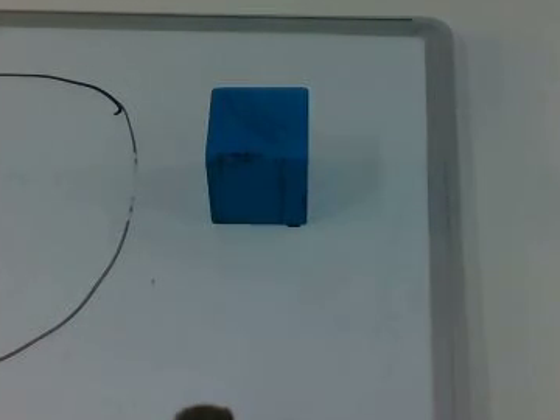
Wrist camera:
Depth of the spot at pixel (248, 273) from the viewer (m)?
0.465 metres
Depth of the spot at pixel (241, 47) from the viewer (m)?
0.580 metres
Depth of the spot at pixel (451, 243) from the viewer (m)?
0.474 metres
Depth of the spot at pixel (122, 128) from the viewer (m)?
0.536 metres
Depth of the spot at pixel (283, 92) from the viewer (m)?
0.475 metres
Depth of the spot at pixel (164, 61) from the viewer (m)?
0.573 metres
